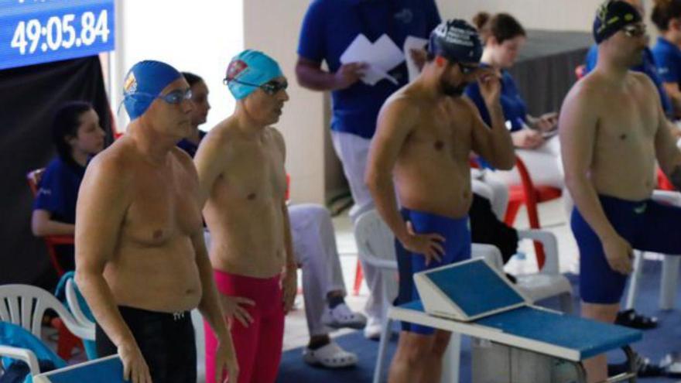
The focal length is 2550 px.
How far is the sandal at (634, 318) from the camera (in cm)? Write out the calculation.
Edges: (617, 314), (658, 325)
Actual size: about 22.2 cm
Size in the image = sqrt((658 - 617)^2 + (325 - 314)^2) = 42 px
Distance = focal length * actual size / size in the image = 2550 * 22.2 / 42 = 1347.9 cm
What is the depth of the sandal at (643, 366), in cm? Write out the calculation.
Edges: (607, 367), (665, 367)
Actual size: about 25.8 cm
Size in the image = 665 - 607 = 58 px
Distance = focal length * actual size / size in the image = 2550 * 25.8 / 58 = 1134.3 cm
